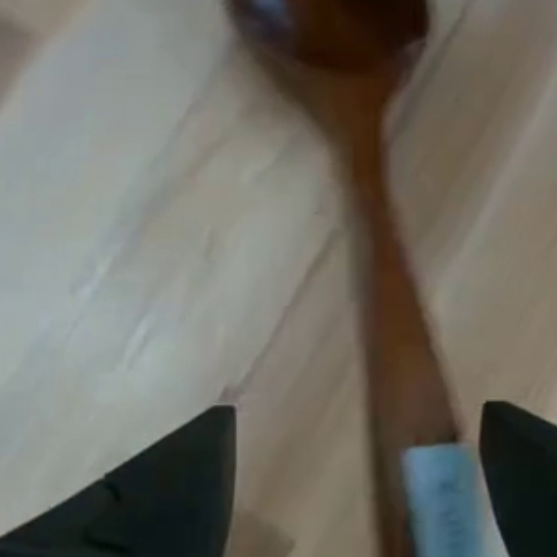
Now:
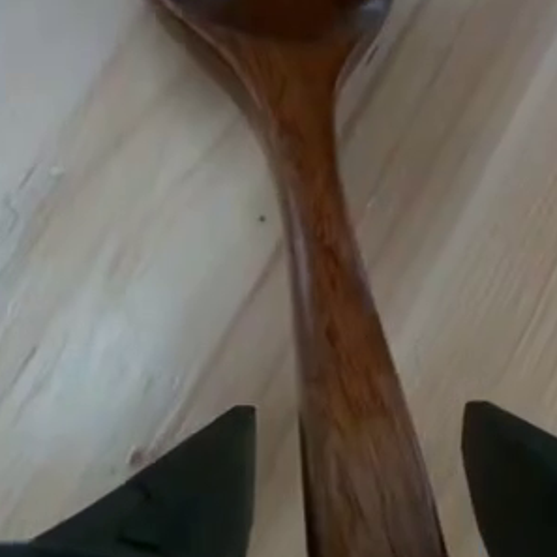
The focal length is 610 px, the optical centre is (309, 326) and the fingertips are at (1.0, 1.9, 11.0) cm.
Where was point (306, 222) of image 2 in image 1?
[363, 222]
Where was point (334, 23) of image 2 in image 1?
[382, 60]
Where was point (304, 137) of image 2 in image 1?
[359, 154]
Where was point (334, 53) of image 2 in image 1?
[382, 84]
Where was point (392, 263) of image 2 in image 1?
[426, 247]
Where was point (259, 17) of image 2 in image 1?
[328, 55]
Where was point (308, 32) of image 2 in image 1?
[362, 67]
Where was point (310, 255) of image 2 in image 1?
[366, 249]
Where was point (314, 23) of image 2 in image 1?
[366, 59]
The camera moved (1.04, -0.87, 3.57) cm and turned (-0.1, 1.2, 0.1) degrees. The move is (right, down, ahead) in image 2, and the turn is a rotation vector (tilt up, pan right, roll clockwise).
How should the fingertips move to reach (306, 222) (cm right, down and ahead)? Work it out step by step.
Match in image 1: (363, 222)
Lens distortion: small
Corrected for the turn = (363, 222) rotated by (0.1, -1.2, -0.1) degrees = (350, 221)
Parallax in x = 350 - 306 = 44 px
Pixels from centre = 350 - 309 = 41 px
Depth = (focal length × move right - pixels from centre × move ahead) / parallax = (610 × 1.04 - 41 × 3.57) / 44 = (634.4 - 146.37) / 44 = 488.03 / 44 = 11.1 cm
Right of the camera = (x - centre x) × depth / focal length = (306 - 309) × 11.1 / 610 = -0.1 cm
Down from the camera = (y - centre y) × depth / focal length = (222 - 326) × 11.1 / 610 = -1.9 cm
From the fingertips = (right, down, depth) - fingertips = (-0.1, -1.9, 11.1) - (1.0, 1.9, 11.0) = (-1.1, -3.8, 0.1) cm
Between the fingers? no
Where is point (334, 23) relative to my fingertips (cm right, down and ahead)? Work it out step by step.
Match in image 1: (382, 60)
Lens distortion: small
Corrected for the turn = (382, 60) rotated by (0.1, -1.2, -0.1) degrees = (369, 59)
Parallax in y = 59 - 23 = 36 px
Pixels from centre = 59 - 326 = -267 px
Depth = (focal length × move down - pixels from centre × move ahead) / parallax = (610 × (-0.87) - (-267) × 3.57) / 36 = (-530.7 - (-953.19)) / 36 = 422.49 / 36 = 11.7 cm
Right of the camera = (x - centre x) × depth / focal length = (334 - 309) × 11.7 / 610 = 0.5 cm
Down from the camera = (y - centre y) × depth / focal length = (23 - 326) × 11.7 / 610 = -5.8 cm
From the fingertips = (right, down, depth) - fingertips = (0.5, -5.8, 11.7) - (1.0, 1.9, 11.0) = (-0.5, -7.7, 0.7) cm
Between the fingers? no
